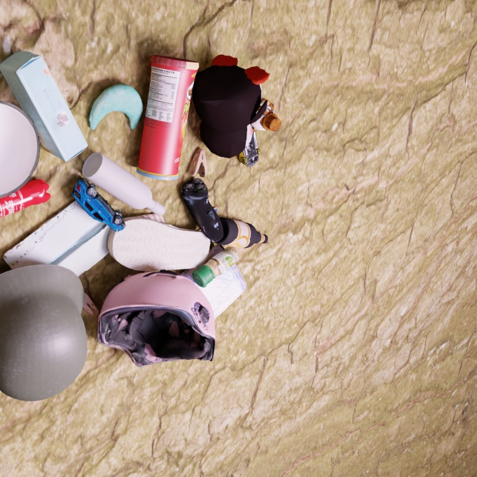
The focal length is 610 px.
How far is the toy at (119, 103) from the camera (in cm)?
108.4
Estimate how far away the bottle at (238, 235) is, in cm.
136.8
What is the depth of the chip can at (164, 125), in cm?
111.9
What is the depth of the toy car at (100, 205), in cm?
110.0
